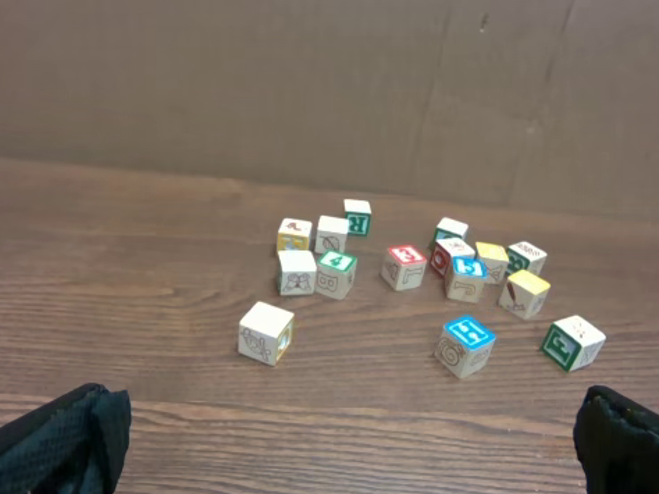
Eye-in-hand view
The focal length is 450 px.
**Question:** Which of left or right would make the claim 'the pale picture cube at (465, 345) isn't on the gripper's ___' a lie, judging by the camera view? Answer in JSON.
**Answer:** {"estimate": "right"}

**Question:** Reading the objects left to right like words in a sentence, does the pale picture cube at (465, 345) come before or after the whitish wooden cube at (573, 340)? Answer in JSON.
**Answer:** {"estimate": "before"}

